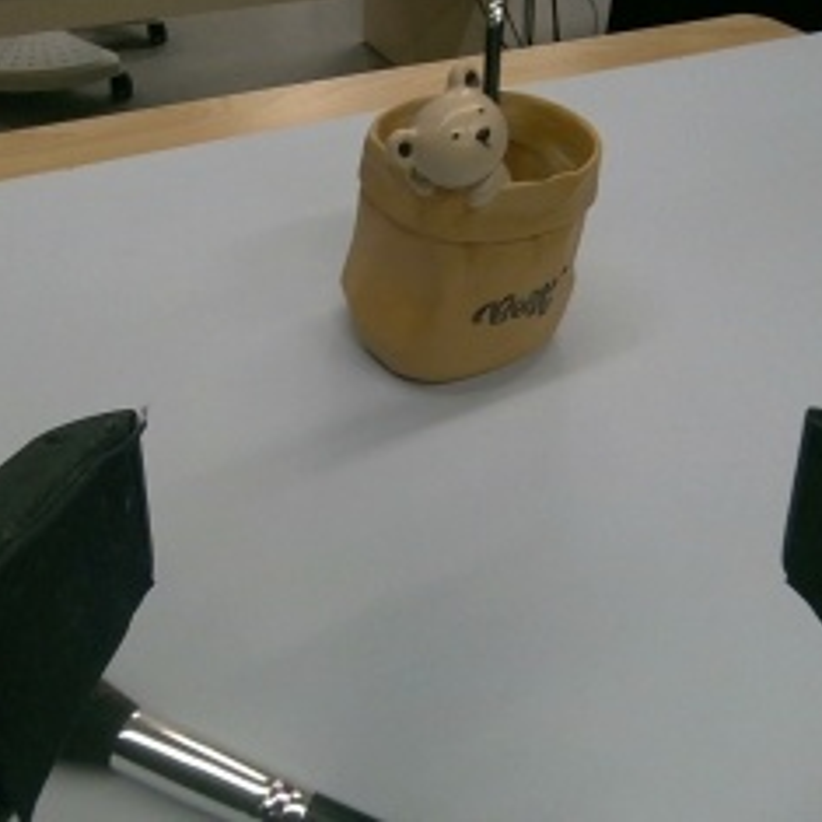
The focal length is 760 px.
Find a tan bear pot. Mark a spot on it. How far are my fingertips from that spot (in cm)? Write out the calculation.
Where the fingertips would meet: at (454, 452), depth ≈ 11.4 cm
Tan bear pot: at (456, 271), depth ≈ 24.0 cm
Ahead = object depth - fingertip depth = 24.0 - 11.4 = 12.6 cm
Right of the fingertips ≈ 1.1 cm
Down from the fingertips ≈ -4.9 cm
Total distance = √(ahead² + right² + down²) = √(12.6² + 1.1² + (-4.9)²) = 13.6 cm
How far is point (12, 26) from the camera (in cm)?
123.3
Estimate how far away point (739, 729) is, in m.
0.191
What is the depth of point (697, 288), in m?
0.326
